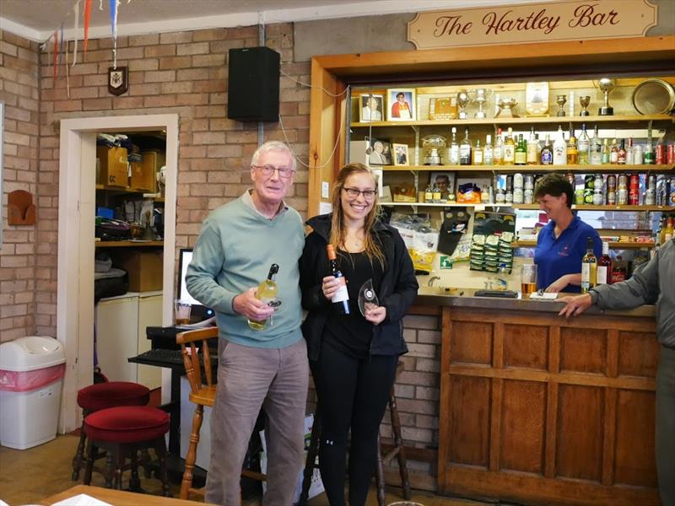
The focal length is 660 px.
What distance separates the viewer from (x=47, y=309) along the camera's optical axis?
4547 mm

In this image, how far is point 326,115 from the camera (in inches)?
156

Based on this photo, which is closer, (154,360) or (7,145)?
(154,360)

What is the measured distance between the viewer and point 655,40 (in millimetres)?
3326

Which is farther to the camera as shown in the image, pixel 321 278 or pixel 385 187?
pixel 385 187

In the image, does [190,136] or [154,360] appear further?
[190,136]

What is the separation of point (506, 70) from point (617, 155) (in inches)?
75.8

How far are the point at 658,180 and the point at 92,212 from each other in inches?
170

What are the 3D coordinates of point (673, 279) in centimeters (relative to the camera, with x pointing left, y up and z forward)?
(-143, -11, 280)

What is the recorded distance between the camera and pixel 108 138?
5348 mm

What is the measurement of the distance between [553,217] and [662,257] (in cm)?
126

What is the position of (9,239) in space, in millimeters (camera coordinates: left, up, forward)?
(2182, 87, 4367)

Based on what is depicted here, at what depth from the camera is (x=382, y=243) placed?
2.74 m

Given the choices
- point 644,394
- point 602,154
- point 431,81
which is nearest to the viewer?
point 644,394

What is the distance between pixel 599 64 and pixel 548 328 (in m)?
1.53

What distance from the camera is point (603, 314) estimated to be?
3143mm

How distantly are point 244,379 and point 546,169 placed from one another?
3.82 metres

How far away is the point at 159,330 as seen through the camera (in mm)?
3637

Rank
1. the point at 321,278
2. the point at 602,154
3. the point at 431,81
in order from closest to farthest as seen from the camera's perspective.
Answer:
1. the point at 321,278
2. the point at 431,81
3. the point at 602,154

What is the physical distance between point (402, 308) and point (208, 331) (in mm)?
946

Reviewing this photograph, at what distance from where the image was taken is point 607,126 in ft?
17.7

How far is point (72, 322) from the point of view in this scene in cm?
453

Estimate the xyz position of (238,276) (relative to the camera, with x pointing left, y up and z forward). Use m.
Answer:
(0.37, -0.09, 2.48)
